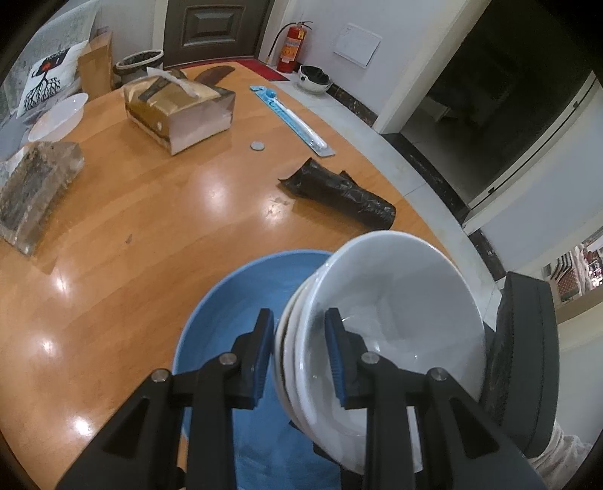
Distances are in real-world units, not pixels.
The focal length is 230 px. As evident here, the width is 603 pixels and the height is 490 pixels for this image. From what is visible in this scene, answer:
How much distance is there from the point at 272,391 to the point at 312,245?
0.475 feet

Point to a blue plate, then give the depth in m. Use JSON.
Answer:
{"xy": [234, 313], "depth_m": 0.161}

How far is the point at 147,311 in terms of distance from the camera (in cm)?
16.1

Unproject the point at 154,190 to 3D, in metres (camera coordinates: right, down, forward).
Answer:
(-0.161, -0.071, 0.210)

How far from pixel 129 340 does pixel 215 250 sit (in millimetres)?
116

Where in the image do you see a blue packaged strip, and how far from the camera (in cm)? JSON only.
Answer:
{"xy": [290, 117], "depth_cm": 32.8}

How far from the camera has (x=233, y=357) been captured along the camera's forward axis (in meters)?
0.08

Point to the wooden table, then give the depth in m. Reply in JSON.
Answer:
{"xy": [151, 234], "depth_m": 0.190}

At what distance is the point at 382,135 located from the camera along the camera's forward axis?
1376 mm

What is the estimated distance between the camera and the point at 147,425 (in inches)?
1.63

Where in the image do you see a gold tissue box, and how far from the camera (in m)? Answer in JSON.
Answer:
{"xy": [177, 106], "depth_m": 0.187}

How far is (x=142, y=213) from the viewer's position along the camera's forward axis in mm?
195

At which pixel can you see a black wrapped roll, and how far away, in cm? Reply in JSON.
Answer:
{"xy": [339, 192], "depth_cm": 24.0}

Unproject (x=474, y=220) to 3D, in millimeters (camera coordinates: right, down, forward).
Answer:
(1054, -209, 1100)

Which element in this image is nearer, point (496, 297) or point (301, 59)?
point (496, 297)

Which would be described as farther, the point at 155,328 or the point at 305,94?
the point at 305,94

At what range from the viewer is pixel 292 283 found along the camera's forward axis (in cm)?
18.9

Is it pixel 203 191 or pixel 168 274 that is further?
pixel 203 191

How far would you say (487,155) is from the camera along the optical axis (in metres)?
2.22

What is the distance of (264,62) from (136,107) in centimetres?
197.2

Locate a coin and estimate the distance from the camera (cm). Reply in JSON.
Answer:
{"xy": [257, 146], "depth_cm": 28.0}

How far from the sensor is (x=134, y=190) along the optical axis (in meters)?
0.20

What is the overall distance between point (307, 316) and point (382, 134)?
1.65 m
